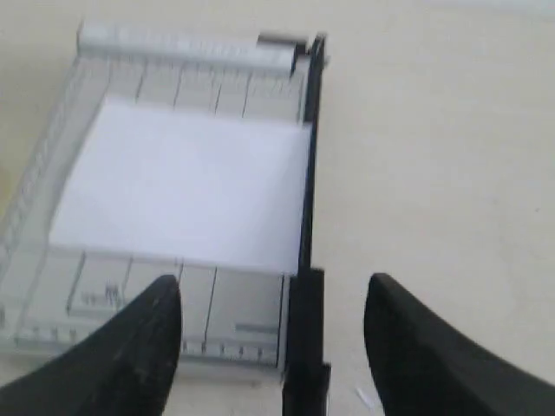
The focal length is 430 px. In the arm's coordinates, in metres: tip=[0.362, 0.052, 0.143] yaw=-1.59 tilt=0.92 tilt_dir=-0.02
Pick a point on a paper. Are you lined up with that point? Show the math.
Paper: pixel (199, 188)
Going straight down, the gripper lands at: (269, 382)
Error right in the picture ≈ -0.048 m
Error up in the picture ≈ 0.116 m
Picture right, in the arm's axes = (cos(yaw), sin(yaw)) = (cos(-1.59), sin(-1.59)) = (-0.019, -1.000)
Picture up, in the arm's axes = (-sin(yaw), cos(yaw)) = (1.000, -0.019)
Move = error right · picture right + error up · picture up = -0.048 · (-0.019, -1.000) + 0.116 · (1.000, -0.019) = (0.117, 0.046) m
Goal = tip + move = (0.362, 0.052) + (0.117, 0.046) = (0.479, 0.098) m
Distance to move = √(0.117² + 0.046²) = 0.126 m
Lined up (within 0.02 m)? 0.126 ≥ 0.02, so no
